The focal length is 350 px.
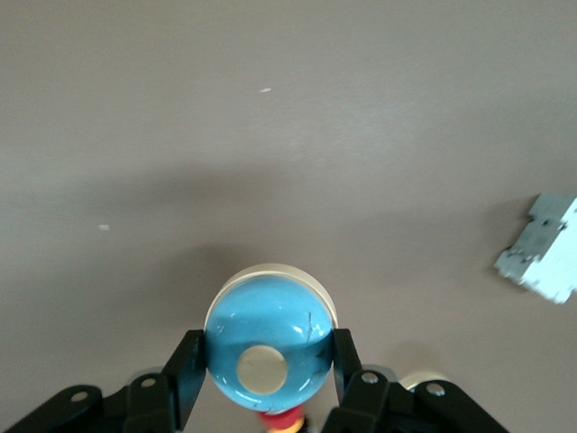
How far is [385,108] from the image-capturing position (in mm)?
275

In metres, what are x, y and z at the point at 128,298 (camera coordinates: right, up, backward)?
(-0.135, -0.067, -0.289)

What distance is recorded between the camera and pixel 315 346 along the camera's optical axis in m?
0.14

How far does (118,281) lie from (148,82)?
0.16 m

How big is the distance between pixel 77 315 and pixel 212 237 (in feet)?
0.43

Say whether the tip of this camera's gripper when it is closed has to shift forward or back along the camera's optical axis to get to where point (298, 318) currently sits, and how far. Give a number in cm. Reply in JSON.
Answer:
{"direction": "back", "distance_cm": 2.3}

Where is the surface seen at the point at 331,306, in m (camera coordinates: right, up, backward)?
(0.019, -0.041, -0.161)

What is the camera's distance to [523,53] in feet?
0.90

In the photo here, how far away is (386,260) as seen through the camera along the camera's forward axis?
0.967 ft

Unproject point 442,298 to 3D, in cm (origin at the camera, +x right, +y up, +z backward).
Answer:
(13.2, -7.0, -30.3)

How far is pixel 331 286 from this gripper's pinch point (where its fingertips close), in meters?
0.14

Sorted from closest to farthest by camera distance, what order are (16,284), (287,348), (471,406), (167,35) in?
(471,406) → (287,348) → (167,35) → (16,284)

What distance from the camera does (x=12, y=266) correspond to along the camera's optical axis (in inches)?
11.01

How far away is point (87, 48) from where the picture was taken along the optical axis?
25.7 centimetres

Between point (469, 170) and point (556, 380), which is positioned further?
point (556, 380)

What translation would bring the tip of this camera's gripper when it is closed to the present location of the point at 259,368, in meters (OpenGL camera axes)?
(-0.001, 0.002, 0.031)

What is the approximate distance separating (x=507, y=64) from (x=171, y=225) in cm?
29.7

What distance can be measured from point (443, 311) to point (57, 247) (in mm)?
329

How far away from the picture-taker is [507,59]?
0.896 feet

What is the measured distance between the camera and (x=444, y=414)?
9.4 centimetres

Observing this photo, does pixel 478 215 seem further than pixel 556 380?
No

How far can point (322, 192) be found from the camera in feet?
0.93

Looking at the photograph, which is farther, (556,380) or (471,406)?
(556,380)

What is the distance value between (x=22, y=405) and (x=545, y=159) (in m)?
0.49

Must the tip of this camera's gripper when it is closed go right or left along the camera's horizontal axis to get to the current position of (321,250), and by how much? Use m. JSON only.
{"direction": "right", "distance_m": 0.036}

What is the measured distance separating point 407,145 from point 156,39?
210 mm

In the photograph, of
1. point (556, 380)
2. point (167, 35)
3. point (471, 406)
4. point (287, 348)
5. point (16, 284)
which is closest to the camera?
point (471, 406)
